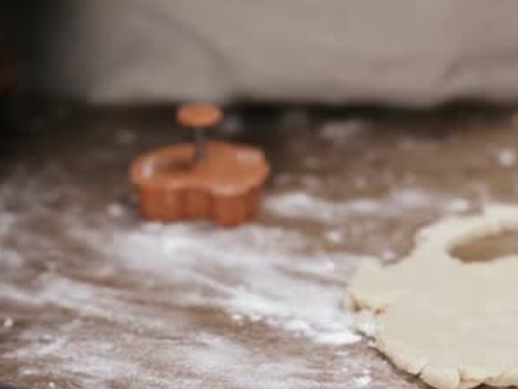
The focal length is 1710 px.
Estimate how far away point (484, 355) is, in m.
0.779
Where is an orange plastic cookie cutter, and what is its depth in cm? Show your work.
Location: (200, 176)
Edge pixels: (131, 178), (267, 174)
Span in the image = sqrt((267 - 131)**2 + (178 - 174)**2) = 136 px
Actual span ~ 7.2 cm
Depth = focal length * actual span / span in the image = 1710 * 7.2 / 136 = 90.5 cm
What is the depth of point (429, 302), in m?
0.822
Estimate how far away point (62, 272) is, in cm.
86.3
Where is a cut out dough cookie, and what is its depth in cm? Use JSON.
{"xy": [496, 300], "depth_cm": 82.2}
